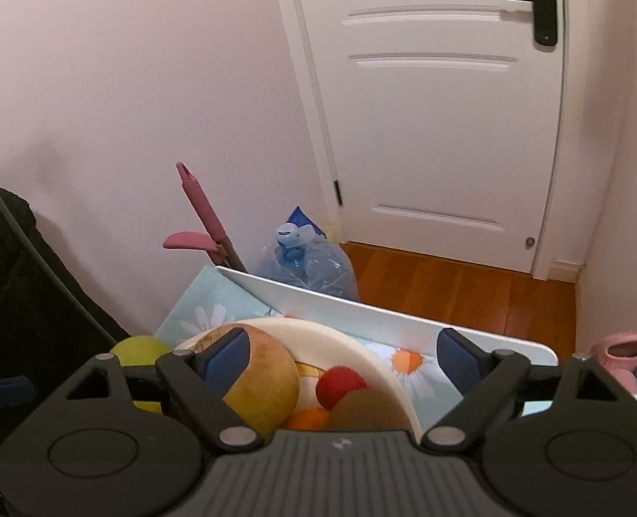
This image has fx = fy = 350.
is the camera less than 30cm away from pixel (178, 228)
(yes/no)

no

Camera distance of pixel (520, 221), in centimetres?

103.3

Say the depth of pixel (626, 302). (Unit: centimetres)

57.3

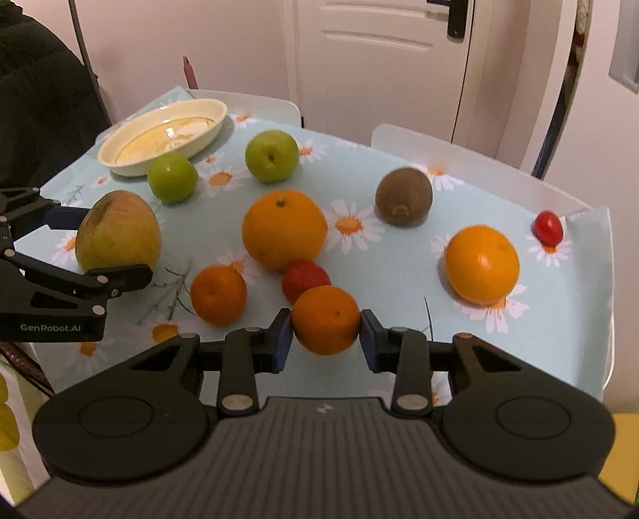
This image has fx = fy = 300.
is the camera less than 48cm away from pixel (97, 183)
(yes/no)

yes

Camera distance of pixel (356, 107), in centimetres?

123.0

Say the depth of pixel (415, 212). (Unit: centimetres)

23.2

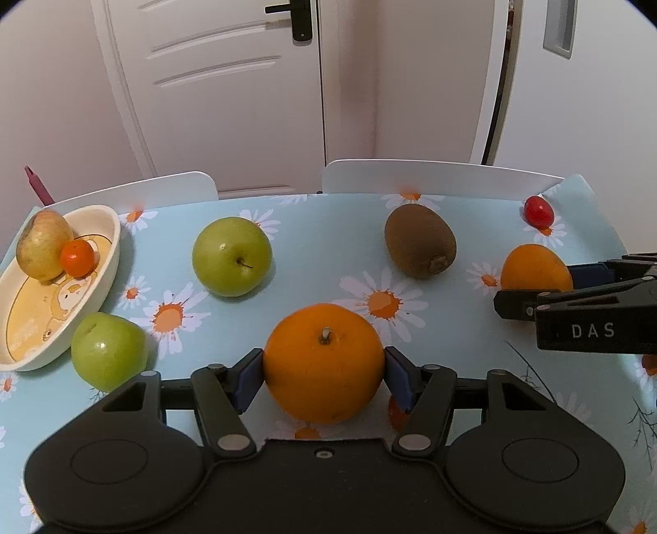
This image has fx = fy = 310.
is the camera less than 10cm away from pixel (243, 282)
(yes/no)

no

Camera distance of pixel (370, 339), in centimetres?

13.3

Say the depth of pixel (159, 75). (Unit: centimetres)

81.0

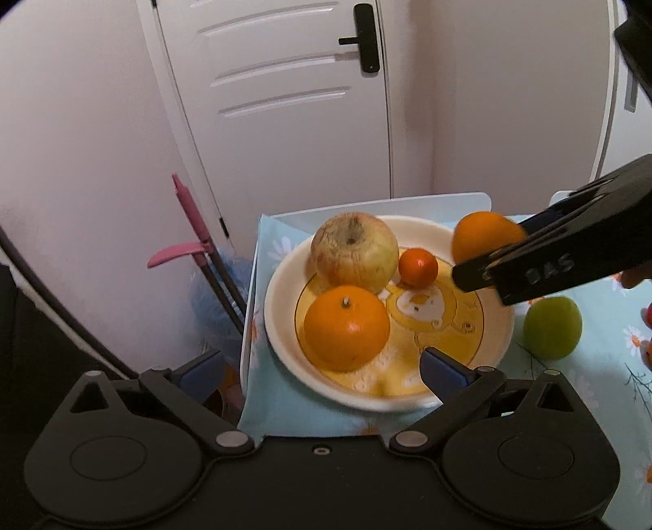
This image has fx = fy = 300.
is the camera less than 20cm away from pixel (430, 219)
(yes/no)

no

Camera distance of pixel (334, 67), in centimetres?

87.2

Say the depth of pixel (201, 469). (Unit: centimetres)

4.9

